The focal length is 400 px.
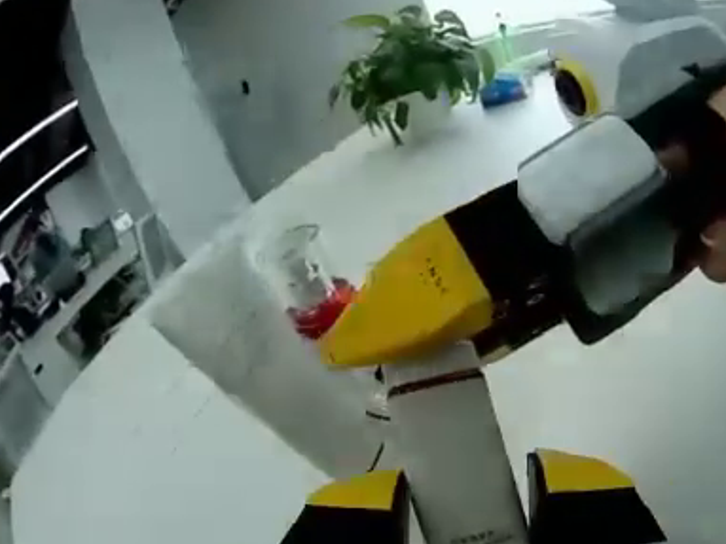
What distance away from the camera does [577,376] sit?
24.4 cm

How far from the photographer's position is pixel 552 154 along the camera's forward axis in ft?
0.274

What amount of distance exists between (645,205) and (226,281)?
167mm

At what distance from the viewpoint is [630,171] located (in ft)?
0.235

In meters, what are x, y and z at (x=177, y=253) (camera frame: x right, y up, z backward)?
(-1.395, 0.135, -2.751)

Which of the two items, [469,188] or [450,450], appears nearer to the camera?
[450,450]

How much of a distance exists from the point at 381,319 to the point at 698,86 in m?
0.115

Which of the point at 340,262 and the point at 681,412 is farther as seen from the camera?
the point at 340,262

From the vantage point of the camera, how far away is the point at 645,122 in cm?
7.9

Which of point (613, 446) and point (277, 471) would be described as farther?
point (277, 471)

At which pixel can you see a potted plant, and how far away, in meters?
[412, 54], 0.793 meters

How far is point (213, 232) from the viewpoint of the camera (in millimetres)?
2960

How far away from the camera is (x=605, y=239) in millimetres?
81

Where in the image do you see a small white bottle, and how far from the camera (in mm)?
(465, 529), 88 mm

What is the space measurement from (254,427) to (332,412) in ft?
0.660

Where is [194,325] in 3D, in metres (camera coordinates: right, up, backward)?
(-0.076, -0.022, -0.165)

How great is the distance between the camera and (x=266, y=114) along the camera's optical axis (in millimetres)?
3301

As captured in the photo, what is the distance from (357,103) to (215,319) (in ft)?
3.018

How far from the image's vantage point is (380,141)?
1.184 metres
